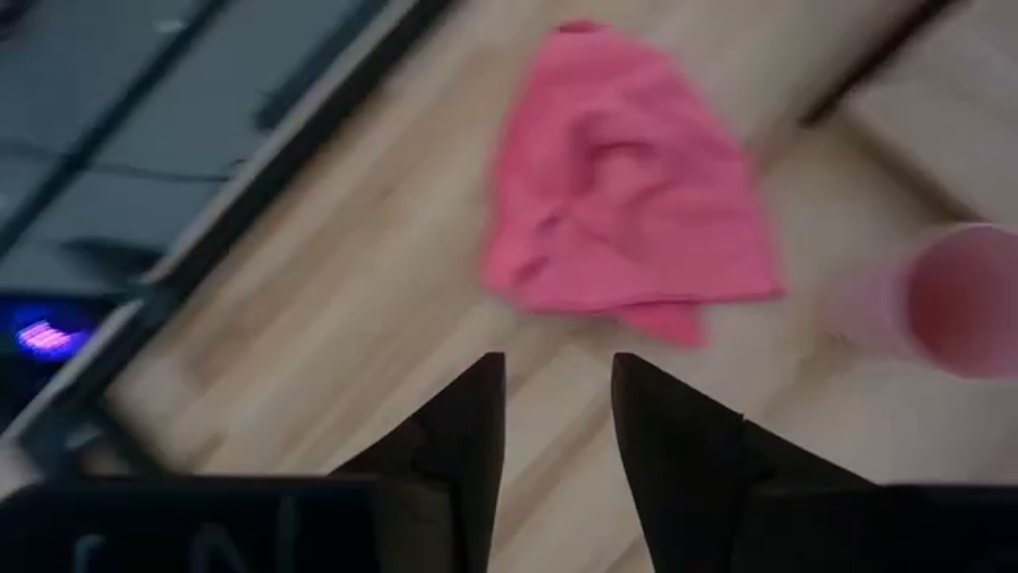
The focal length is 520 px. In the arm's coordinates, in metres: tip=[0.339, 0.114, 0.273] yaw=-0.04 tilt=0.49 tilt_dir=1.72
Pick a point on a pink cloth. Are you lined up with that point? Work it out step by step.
Pink cloth: at (627, 239)
Spot straight below the gripper: (566, 367)
Offset right in the image ≈ 0.044 m
Offset up in the image ≈ 0.090 m
Image right, in the arm's axes = (cos(yaw), sin(yaw)) = (cos(-0.04), sin(-0.04)) = (0.999, -0.040)
Image up, in the arm's axes = (-sin(yaw), cos(yaw)) = (0.040, 0.999)
Move = offset right × image right + offset up × image up = 0.044 × (0.999, -0.040) + 0.090 × (0.040, 0.999) = (0.048, 0.088) m
New position = tip + move = (0.339, 0.114) + (0.048, 0.088) = (0.387, 0.202) m
Length of the move = √(0.048² + 0.088²) = 0.100 m
Lined up (within 0.02 m)? 0.100 ≥ 0.02, so no
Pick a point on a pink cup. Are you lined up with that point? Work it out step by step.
Pink cup: at (924, 307)
Spot straight below the gripper: (566, 367)
Offset right in the image ≈ 0.234 m
Offset up in the image ≈ 0.038 m
Image right, in the arm's axes = (cos(yaw), sin(yaw)) = (cos(-0.04), sin(-0.04)) = (0.999, -0.040)
Image up, in the arm's axes = (-sin(yaw), cos(yaw)) = (0.040, 0.999)
Move = offset right × image right + offset up × image up = 0.234 × (0.999, -0.040) + 0.038 × (0.040, 0.999) = (0.235, 0.029) m
New position = tip + move = (0.339, 0.114) + (0.235, 0.029) = (0.574, 0.143) m
Length of the move = √(0.235² + 0.029²) = 0.237 m
Lined up (within 0.02 m)? 0.237 ≥ 0.02, so no
